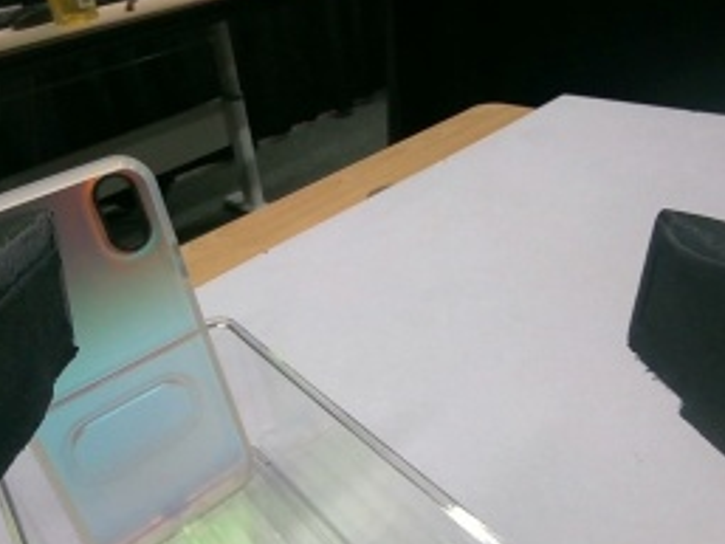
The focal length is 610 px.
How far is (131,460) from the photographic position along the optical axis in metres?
0.232

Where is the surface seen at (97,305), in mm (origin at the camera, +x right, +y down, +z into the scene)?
(-94, 12, 210)

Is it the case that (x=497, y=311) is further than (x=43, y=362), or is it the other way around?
(x=497, y=311)

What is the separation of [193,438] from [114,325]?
0.204ft

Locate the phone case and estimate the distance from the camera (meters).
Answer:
(148,373), 0.229 meters

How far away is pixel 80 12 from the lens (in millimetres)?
1099

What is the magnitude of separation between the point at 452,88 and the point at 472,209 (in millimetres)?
1121

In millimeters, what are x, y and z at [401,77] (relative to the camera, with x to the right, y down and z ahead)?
(93, -473, 1491)

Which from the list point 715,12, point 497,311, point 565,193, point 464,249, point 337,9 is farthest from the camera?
point 337,9

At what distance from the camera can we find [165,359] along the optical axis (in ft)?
0.760

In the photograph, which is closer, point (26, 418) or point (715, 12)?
point (26, 418)

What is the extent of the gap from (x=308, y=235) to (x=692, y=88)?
98.2 centimetres

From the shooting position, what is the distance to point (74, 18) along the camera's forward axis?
1099 mm

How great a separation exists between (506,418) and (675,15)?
109.7cm

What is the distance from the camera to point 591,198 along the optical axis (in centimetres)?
46.0

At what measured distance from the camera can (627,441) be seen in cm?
27.3

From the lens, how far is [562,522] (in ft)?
0.793

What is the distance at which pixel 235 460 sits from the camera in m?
0.264
